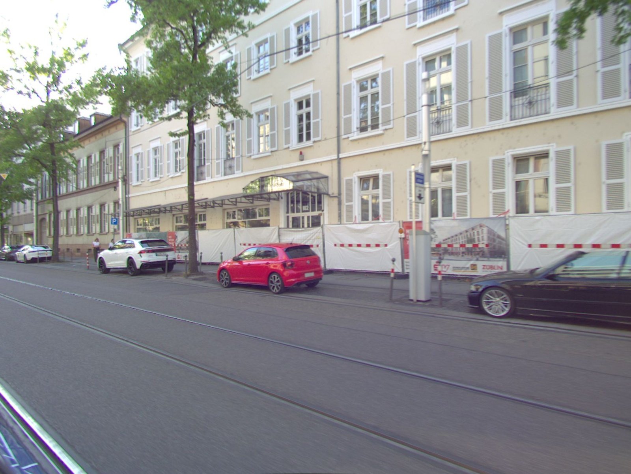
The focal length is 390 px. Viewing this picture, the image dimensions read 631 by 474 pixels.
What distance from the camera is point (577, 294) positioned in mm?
6827

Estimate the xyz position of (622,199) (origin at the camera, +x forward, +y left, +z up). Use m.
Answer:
(10.59, -8.17, 0.97)

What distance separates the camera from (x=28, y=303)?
10.2 m

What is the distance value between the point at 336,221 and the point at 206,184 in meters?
9.93

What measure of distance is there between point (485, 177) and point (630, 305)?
7097mm

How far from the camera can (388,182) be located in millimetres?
15214

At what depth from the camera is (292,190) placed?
18.9 metres

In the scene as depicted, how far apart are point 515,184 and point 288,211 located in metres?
10.1

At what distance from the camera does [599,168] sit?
431 inches

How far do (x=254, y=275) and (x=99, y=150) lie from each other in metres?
28.9

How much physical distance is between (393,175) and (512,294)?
8302 millimetres

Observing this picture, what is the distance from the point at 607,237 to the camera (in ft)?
33.3

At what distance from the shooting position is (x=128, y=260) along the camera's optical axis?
59.4 ft

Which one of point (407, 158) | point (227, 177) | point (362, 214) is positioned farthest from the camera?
point (227, 177)

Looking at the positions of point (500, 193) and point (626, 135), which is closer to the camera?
point (626, 135)

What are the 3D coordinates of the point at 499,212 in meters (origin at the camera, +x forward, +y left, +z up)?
(12.59, -5.85, 0.76)

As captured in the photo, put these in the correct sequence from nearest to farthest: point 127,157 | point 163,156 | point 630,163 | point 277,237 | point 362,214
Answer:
point 630,163, point 362,214, point 277,237, point 163,156, point 127,157

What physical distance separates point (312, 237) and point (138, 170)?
19.5 m

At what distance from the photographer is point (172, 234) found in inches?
956

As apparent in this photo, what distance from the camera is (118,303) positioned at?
9.86 metres

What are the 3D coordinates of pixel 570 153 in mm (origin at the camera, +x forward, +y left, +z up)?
(11364, -7274, 2329)

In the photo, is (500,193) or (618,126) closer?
(618,126)

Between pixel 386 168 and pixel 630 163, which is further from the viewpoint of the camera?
pixel 386 168
